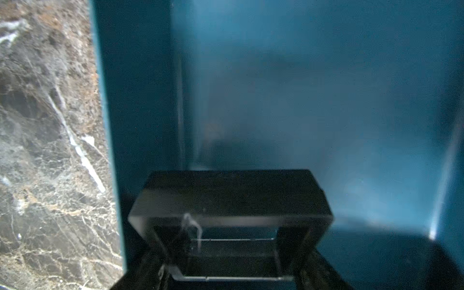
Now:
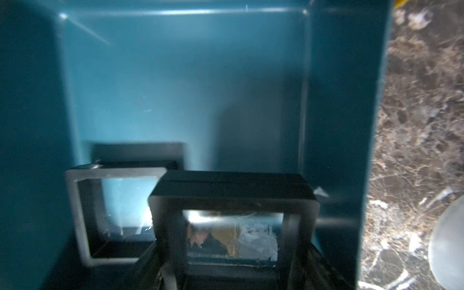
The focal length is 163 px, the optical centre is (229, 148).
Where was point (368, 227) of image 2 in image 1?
out of view
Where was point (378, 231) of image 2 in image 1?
out of view
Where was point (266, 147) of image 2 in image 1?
[401, 146]
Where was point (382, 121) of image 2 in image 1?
out of view
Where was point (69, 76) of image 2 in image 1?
[178, 55]
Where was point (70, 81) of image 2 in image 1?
[178, 62]
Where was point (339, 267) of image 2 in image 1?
moved
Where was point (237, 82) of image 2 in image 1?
[376, 65]
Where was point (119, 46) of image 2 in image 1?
[237, 21]
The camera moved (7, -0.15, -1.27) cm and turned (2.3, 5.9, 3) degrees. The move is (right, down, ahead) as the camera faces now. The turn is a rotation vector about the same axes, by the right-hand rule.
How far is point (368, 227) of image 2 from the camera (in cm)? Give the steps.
Same point in image 1: out of view, so can't triangulate
Depth by eye ≈ 13.7 cm
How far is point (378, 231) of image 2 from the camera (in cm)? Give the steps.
Same point in image 1: out of view, so can't triangulate
Depth by eye ≈ 13.7 cm
